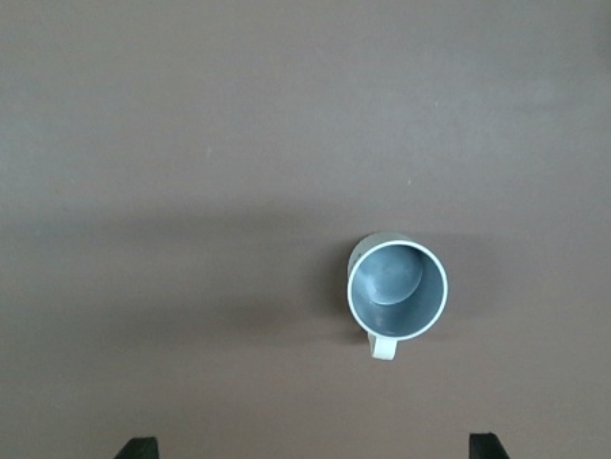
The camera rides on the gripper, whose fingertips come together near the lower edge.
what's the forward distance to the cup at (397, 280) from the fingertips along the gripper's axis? 0.35 m
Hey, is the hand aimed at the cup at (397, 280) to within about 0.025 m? no
